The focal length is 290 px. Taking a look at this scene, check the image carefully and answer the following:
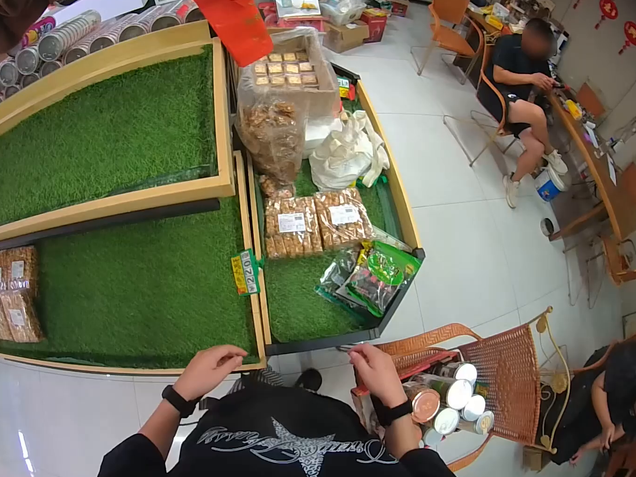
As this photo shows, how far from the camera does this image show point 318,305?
0.860 meters

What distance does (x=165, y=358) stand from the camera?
0.680m

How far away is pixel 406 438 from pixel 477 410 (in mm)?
497

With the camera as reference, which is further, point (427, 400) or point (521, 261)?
point (521, 261)

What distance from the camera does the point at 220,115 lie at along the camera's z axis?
0.413 metres

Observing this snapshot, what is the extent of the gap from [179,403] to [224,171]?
1.213 feet

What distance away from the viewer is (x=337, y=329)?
33.30 inches

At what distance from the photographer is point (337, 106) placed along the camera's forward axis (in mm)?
985

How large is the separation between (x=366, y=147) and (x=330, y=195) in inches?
8.77

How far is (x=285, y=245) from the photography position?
0.854m

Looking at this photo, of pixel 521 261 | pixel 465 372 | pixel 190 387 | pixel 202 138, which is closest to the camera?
pixel 190 387

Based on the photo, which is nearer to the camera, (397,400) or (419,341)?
(397,400)

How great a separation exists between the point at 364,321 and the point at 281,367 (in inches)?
26.48

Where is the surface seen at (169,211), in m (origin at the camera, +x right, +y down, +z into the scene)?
(-0.254, -0.047, 0.446)

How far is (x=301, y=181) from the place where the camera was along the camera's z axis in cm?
101.4

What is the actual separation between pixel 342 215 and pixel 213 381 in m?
0.646

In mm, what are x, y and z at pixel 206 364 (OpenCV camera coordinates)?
(-172, 202, 401)

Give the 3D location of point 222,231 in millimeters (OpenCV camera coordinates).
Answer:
(-278, -20, 801)

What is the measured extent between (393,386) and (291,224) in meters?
0.578

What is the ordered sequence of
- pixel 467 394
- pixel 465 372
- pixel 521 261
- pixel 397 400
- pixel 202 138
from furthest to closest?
pixel 521 261
pixel 465 372
pixel 467 394
pixel 202 138
pixel 397 400

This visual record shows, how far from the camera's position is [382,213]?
3.301 ft

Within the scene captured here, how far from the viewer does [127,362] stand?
636 millimetres

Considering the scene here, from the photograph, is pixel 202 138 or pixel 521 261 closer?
pixel 202 138
